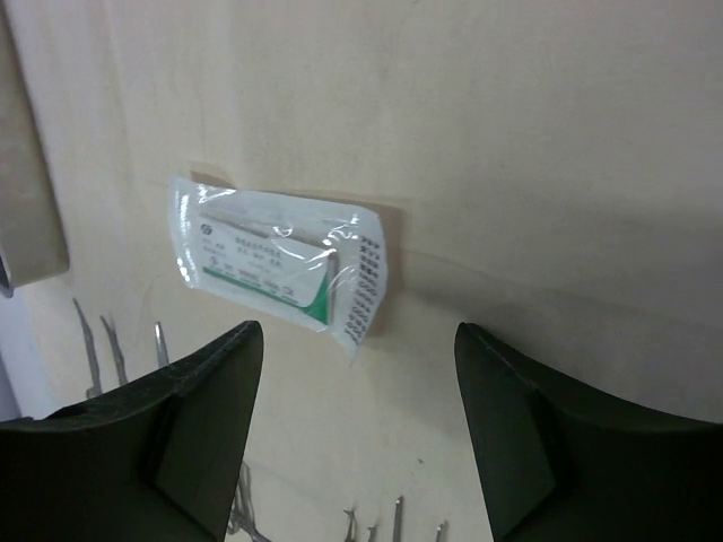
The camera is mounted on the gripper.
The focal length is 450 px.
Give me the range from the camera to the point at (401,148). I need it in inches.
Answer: 6 inches.
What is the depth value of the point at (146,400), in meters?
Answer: 0.08 meters.
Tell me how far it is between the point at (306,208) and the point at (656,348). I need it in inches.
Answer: 5 inches.
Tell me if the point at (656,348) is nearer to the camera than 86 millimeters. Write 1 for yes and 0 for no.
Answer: 0
